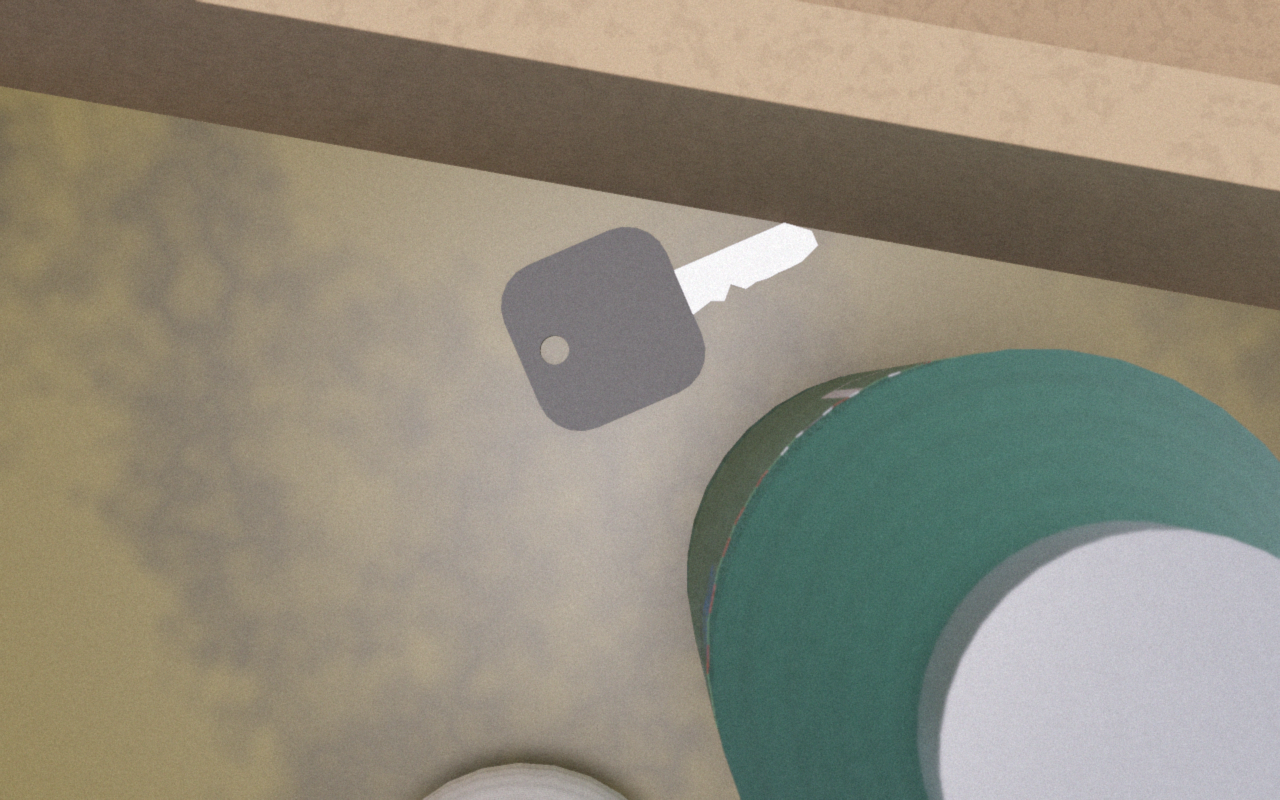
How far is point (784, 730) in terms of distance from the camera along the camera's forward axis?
0.198 metres

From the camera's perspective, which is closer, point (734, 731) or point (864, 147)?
point (734, 731)

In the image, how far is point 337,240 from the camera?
0.331 m

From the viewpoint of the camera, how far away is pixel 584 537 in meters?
0.331

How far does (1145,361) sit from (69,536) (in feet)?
0.496

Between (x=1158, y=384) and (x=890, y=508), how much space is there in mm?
30

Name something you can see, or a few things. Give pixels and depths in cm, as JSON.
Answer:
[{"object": "key", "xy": [627, 317], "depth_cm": 32.8}]

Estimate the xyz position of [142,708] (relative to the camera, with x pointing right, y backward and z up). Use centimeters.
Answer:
(-6.9, -33.1, -4.3)

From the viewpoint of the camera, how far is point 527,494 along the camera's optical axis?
0.331 m

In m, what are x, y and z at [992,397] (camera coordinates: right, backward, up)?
(0.030, -0.201, 0.000)

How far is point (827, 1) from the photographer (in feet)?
1.077

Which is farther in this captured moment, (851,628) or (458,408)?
(458,408)

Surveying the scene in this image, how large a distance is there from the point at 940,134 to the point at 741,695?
53 millimetres

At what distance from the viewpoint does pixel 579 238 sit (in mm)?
331

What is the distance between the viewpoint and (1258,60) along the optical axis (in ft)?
1.077

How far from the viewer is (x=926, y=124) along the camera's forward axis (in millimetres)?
211

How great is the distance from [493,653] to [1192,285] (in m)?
0.107

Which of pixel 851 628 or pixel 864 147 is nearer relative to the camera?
pixel 851 628
